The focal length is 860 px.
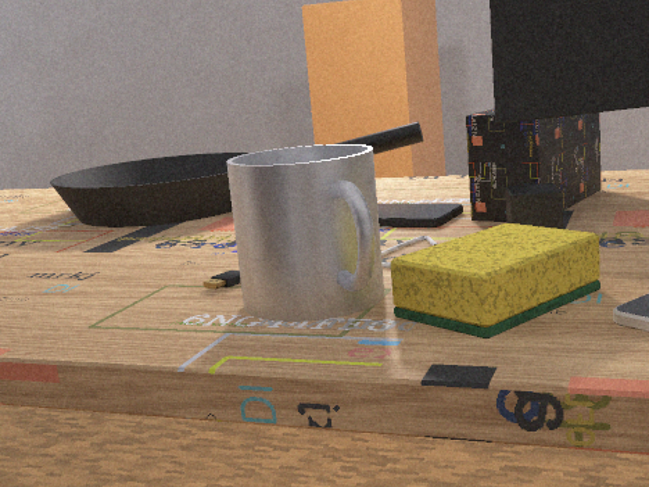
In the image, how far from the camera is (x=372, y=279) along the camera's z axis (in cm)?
53.3

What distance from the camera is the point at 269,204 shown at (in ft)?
1.66

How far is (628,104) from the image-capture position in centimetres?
60.0

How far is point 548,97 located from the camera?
586 millimetres

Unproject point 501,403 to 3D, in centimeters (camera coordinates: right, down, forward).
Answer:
(8.2, 7.4, 39.8)

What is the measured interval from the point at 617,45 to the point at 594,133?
23.3 centimetres

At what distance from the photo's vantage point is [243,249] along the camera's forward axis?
53.2 centimetres

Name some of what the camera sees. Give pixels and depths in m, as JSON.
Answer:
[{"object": "sponge", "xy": [495, 278], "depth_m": 0.455}, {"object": "mug", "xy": [307, 232], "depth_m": 0.506}, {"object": "pan", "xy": [175, 194], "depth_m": 0.855}]

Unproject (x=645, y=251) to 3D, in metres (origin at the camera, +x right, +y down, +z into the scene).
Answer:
(0.226, 0.006, 0.601)

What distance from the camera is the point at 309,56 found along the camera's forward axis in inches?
92.05

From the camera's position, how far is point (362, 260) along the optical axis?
0.48 m

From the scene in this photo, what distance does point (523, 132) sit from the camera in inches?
27.89
